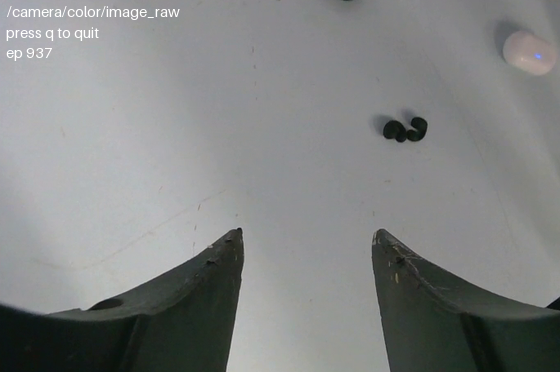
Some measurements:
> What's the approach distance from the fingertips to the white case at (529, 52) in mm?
293 millimetres
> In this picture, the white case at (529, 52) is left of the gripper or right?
right
